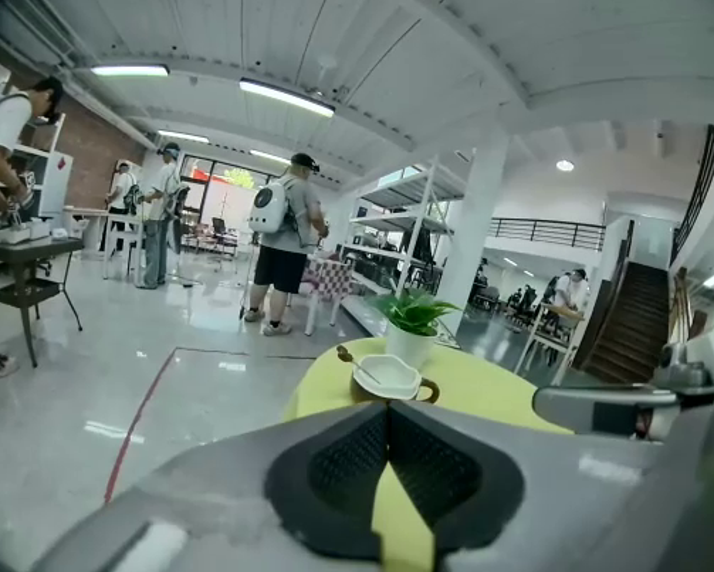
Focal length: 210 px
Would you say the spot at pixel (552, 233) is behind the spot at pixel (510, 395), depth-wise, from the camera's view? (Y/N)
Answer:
Y
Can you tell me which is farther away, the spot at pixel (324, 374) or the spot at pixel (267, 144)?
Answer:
The spot at pixel (267, 144)
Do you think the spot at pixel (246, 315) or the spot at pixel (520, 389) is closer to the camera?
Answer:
The spot at pixel (520, 389)
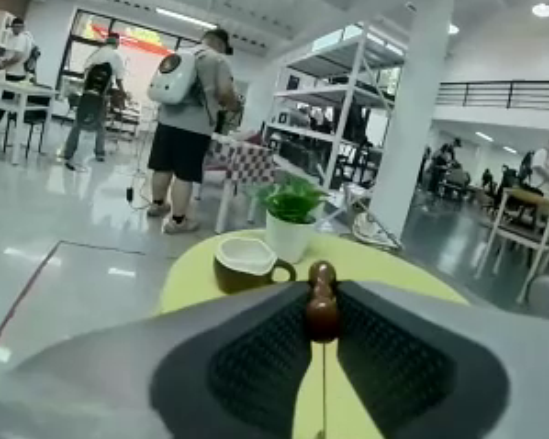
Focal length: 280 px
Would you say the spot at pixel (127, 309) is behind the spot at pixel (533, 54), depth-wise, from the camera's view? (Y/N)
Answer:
N
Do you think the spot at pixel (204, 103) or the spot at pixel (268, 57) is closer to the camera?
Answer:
The spot at pixel (204, 103)
